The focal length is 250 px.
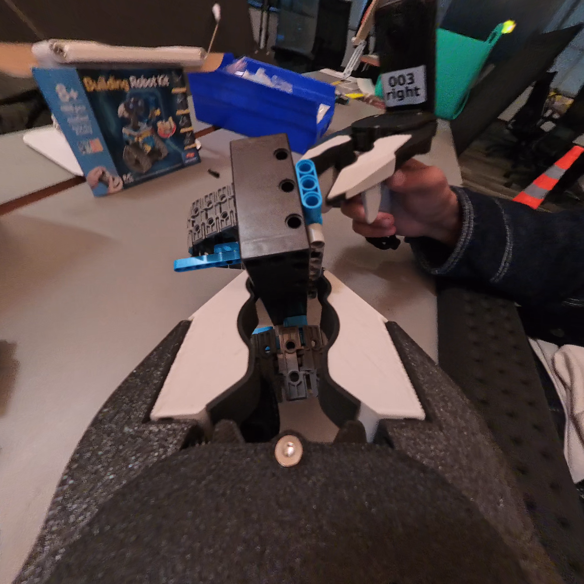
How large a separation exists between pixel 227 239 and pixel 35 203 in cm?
32.7

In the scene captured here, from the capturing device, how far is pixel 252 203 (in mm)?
89

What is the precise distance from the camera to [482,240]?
0.28 metres

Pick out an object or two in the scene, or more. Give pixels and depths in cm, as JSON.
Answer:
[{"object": "short blue beam", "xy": [308, 183], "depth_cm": 9.5}, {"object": "grey table", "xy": [95, 284], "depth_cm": 24.0}, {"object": "blue bin", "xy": [262, 101], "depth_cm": 49.0}, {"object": "half-built tracked model", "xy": [268, 202], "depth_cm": 8.9}]

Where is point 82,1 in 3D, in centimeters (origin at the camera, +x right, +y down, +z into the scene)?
(-22.1, -30.7, 25.9)

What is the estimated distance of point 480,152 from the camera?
373.7 centimetres

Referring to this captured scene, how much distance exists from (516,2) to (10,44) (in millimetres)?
6616

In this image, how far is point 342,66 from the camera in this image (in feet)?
13.44

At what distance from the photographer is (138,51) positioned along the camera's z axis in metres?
0.29

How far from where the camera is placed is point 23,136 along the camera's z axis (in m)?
0.37

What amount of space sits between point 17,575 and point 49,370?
11.4cm

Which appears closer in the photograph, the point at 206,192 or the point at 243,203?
the point at 243,203

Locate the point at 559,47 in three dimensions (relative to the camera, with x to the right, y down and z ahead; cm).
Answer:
(73.2, -66.9, 67.0)

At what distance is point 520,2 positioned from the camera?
374.3 cm

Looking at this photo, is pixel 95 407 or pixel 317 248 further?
pixel 95 407

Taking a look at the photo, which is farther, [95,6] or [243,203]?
[95,6]

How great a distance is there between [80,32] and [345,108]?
892mm

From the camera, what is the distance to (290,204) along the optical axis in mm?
88
